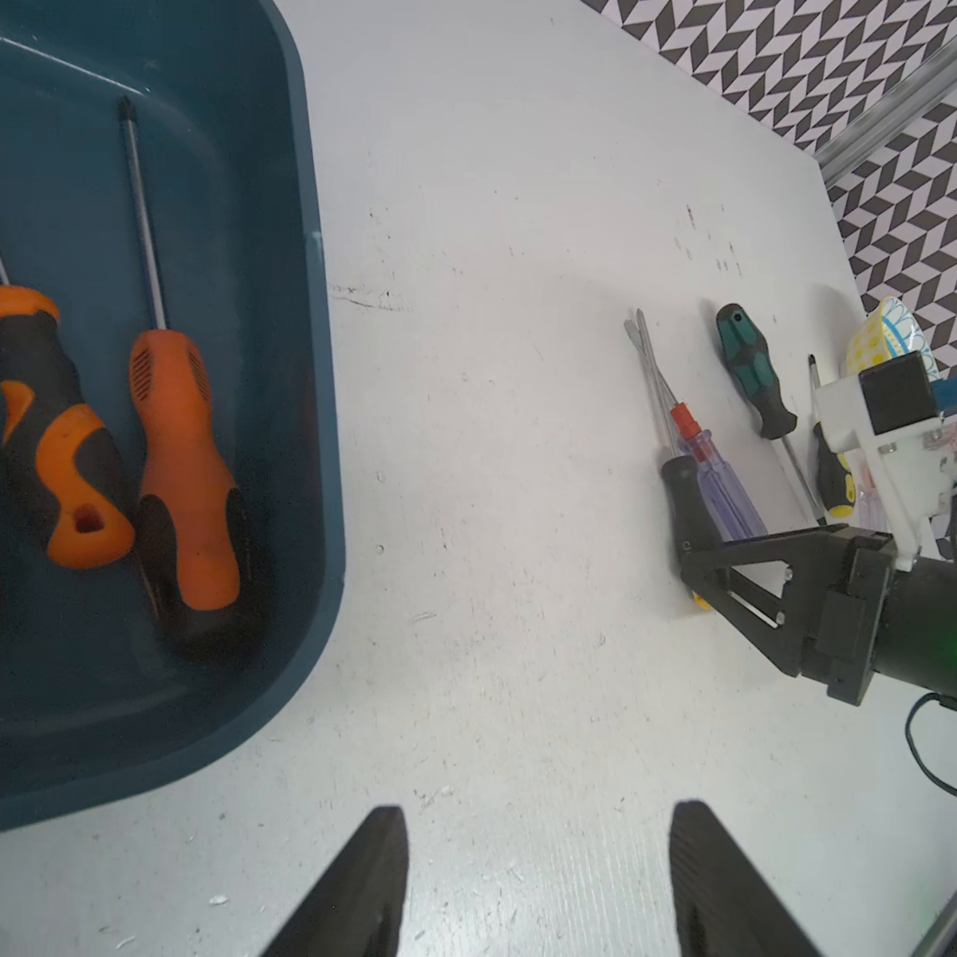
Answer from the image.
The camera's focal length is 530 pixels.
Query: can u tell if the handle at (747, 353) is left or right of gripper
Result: Right, that's it.
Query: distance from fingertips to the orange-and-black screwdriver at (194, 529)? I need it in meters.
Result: It's 0.122 m.
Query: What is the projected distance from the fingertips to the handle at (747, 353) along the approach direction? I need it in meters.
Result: 0.347 m ahead.
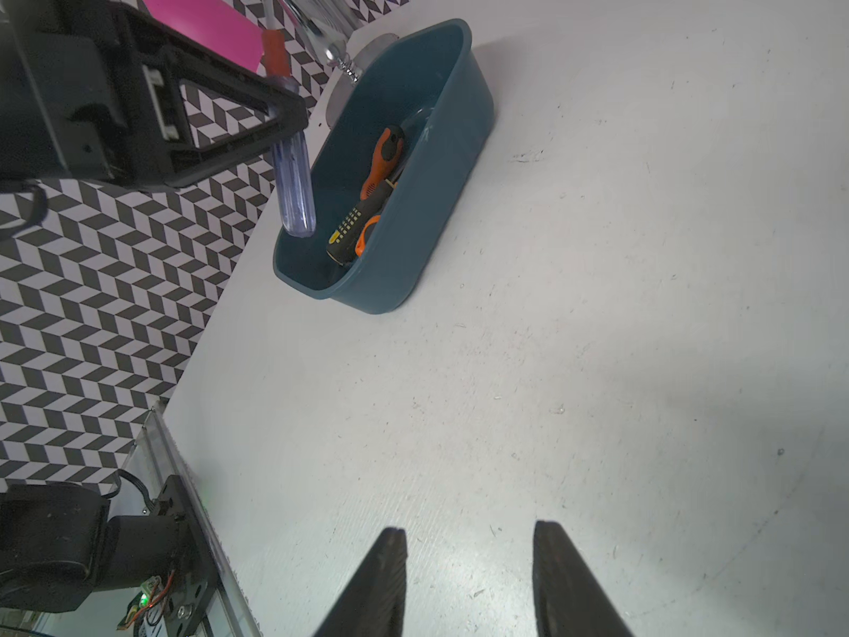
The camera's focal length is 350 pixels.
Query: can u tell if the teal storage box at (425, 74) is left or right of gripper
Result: Left, that's it.
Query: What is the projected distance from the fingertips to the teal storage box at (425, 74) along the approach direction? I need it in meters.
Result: 0.358 m ahead.
